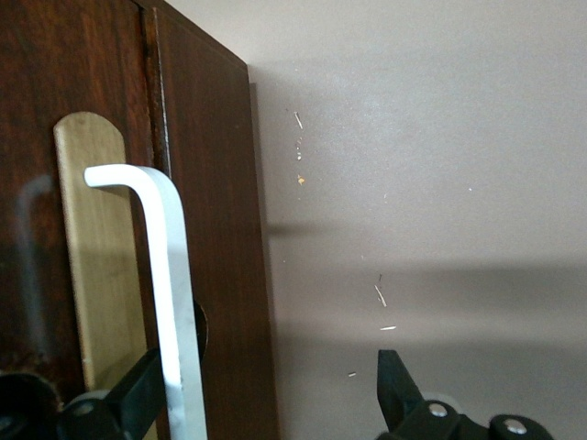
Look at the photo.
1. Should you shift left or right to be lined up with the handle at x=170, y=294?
left
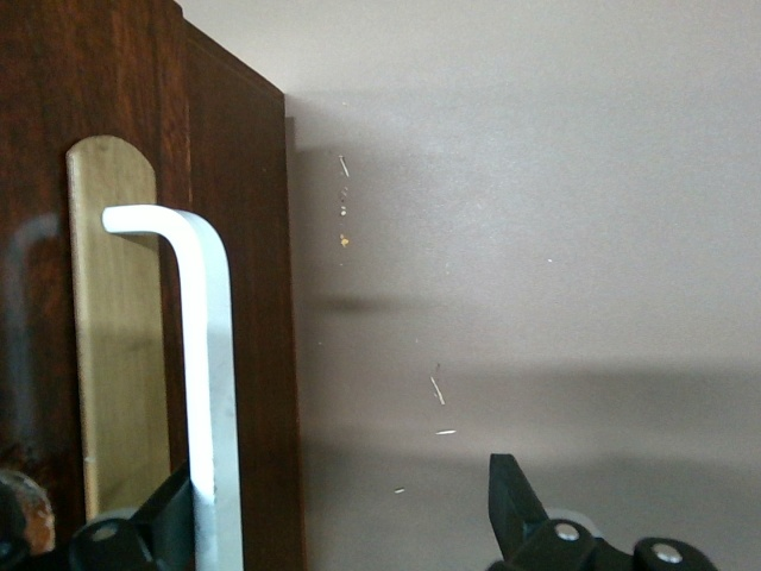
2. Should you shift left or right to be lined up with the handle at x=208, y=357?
left
